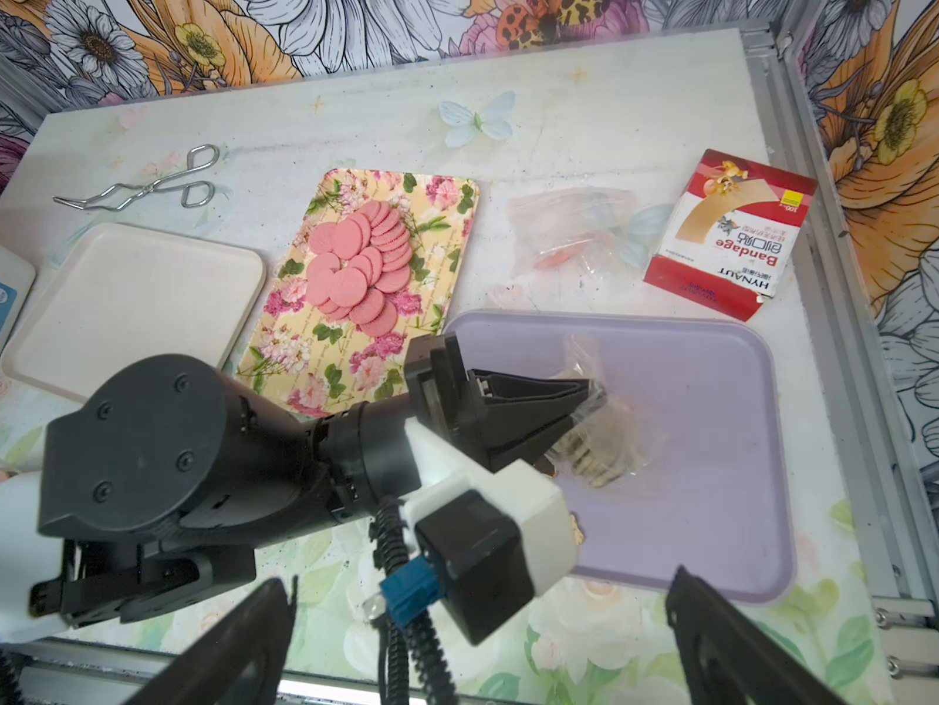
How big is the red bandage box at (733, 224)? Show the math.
Real size ≈ 13.9 cm
Opposite edges: (702, 303), (758, 164)
Size in pixels = √((758 - 702)² + (303 - 164)²) = 150 px
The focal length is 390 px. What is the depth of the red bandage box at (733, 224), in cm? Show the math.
Depth = focal length · real size / size in pixels = 390 · 13.9 / 150 = 36.1 cm
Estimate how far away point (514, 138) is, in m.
0.497
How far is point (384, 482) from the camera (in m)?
0.197
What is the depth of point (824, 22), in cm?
48.3
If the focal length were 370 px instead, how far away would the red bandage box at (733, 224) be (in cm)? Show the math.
Depth = focal length · real size / size in pixels = 370 · 13.9 / 150 = 34.3 cm
